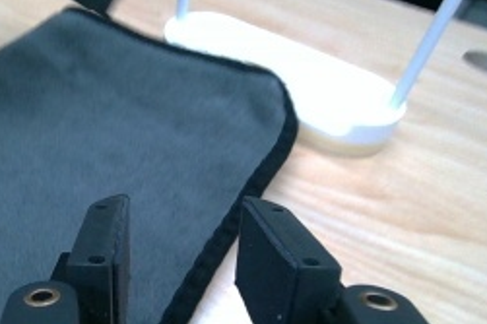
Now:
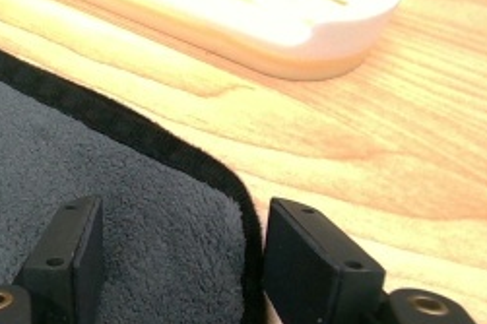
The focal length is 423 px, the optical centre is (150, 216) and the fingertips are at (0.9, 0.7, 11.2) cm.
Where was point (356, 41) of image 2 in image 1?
[375, 138]
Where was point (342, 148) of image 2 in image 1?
[364, 192]
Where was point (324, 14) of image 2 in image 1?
[358, 120]
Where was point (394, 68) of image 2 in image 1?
[397, 158]
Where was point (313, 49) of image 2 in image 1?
[350, 138]
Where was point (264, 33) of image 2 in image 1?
[323, 127]
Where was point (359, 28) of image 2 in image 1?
[377, 130]
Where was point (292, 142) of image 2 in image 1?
[335, 186]
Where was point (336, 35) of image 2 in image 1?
[364, 133]
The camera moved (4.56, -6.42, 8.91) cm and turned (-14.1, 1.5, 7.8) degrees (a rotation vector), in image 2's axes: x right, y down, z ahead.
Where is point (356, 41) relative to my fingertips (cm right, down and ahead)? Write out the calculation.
Same point in image 1: (375, 138)
Lens distortion: small
Without the rotation = (375, 138) rotated by (14.1, -1.5, -7.8) degrees = (359, -8)
Parallax in y = -8 - 41 = -49 px
Pixels from centre = -8 - 216 = -224 px
Depth = (focal length * move down - pixels from centre * move ahead) / parallax = (423 * (-6.42) - (-224) * 8.91) / (-49) = (-2715.66 - (-1995.84)) / (-49) = -719.82 / (-49) = 14.7 cm
Right of the camera = (x - centre x) * depth / focal length = (356 - 150) * 14.7 / 423 = 7.2 cm
Down from the camera = (y - centre y) * depth / focal length = (41 - 216) * 14.7 / 423 = -6.1 cm
Offset = (right, down, depth) - fingertips = (7.2, -6.1, 14.7) - (0.9, 0.7, 11.2) = (6.3, -6.8, 3.5) cm
Between the fingers? no
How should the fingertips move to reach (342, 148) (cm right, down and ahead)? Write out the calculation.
Same point in image 1: (364, 192)
Lens distortion: small
Without the rotation = (364, 192) rotated by (14.1, -1.5, -7.8) degrees = (349, 55)
Parallax in y = 55 - 148 = -93 px
Pixels from centre = 55 - 216 = -161 px
Depth = (focal length * move down - pixels from centre * move ahead) / parallax = (423 * (-6.42) - (-161) * 8.91) / (-93) = (-2715.66 - (-1434.51)) / (-93) = -1281.15 / (-93) = 13.8 cm
Right of the camera = (x - centre x) * depth / focal length = (342 - 150) * 13.8 / 423 = 6.3 cm
Down from the camera = (y - centre y) * depth / focal length = (148 - 216) * 13.8 / 423 = -2.2 cm
Offset = (right, down, depth) - fingertips = (6.3, -2.2, 13.8) - (0.9, 0.7, 11.2) = (5.4, -2.9, 2.6) cm
Between the fingers? no
